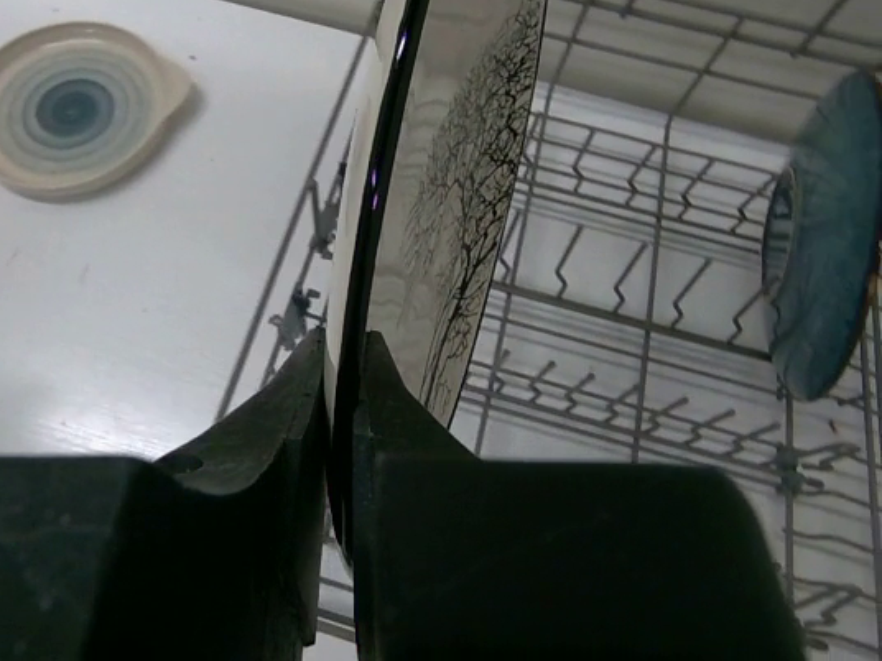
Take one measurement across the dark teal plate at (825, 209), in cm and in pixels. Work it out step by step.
True span ≈ 19.4 cm
Edge pixels: (808, 400), (834, 87)
Span in the image = √((834 − 808)² + (400 − 87)²) = 314 px
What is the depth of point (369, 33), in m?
0.640
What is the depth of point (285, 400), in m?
0.099
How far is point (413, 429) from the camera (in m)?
0.087
